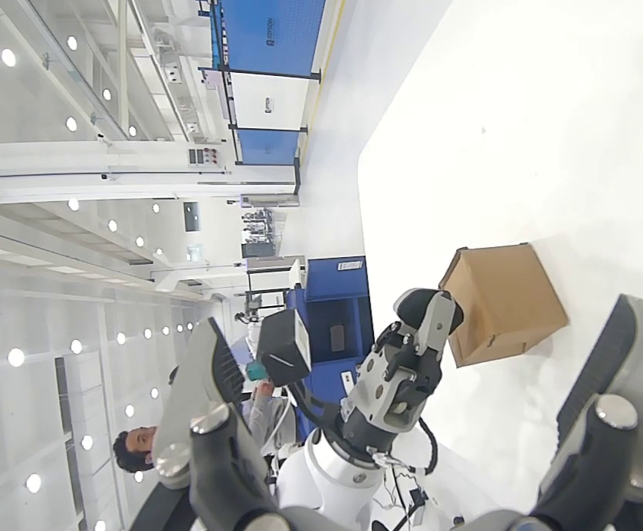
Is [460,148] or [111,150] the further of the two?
[111,150]

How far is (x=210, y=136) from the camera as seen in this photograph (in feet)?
21.23

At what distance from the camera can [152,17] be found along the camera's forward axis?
16.894ft

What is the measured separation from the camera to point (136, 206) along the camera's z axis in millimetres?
6509

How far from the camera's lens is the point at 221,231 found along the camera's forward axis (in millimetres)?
6427

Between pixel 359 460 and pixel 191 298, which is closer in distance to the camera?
pixel 359 460

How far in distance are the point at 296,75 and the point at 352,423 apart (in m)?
4.79

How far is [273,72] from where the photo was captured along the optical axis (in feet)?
14.54

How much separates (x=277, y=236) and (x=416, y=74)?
19.187 ft

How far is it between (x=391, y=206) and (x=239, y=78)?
4580 millimetres

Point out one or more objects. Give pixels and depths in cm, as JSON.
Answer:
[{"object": "small brown carton", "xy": [506, 295], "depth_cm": 30.1}]

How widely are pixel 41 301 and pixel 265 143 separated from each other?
3.53 metres

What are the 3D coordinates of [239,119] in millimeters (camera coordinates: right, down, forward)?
(-1047, -1978, 5243)

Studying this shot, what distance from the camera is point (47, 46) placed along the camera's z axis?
4.39 metres

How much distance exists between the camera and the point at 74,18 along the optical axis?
4.67 m

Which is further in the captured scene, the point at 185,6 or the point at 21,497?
the point at 185,6

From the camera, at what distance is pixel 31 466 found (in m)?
4.09

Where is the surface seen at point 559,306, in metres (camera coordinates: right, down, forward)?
(0.214, 0.034, 0.294)
